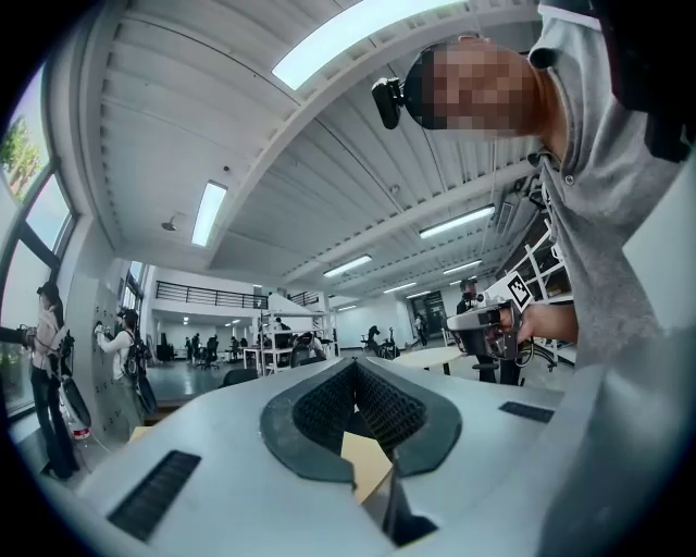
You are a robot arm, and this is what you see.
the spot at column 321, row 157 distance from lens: 1.4 m.
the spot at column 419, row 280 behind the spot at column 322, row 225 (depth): 2.6 m.
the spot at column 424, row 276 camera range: 5.1 m.
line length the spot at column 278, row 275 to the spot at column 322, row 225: 2.3 m.
